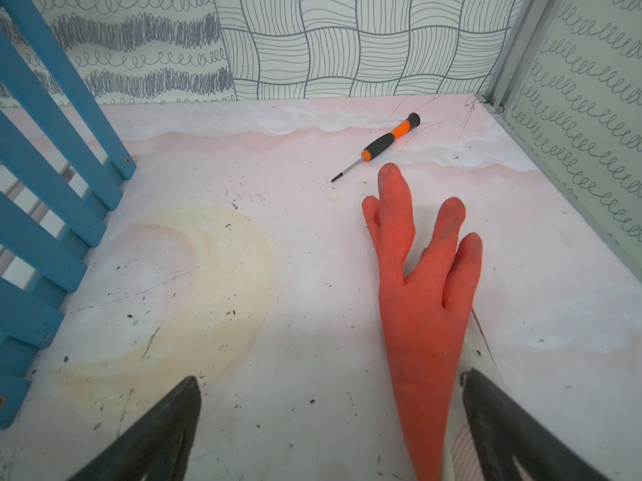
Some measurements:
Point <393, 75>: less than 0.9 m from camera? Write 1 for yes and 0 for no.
1
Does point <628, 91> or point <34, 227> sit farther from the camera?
point <628, 91>
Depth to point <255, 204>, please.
0.243 m
